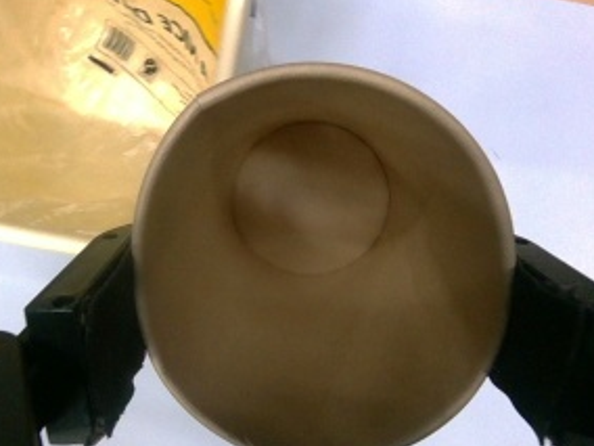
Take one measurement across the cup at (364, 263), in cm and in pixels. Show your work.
Real size ≈ 6.8 cm
Endpoints: (136, 263), (513, 263)
Size in the image = 513 - 136 = 377 px
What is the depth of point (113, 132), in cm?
32.4
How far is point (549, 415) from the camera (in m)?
0.072
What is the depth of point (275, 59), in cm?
32.7
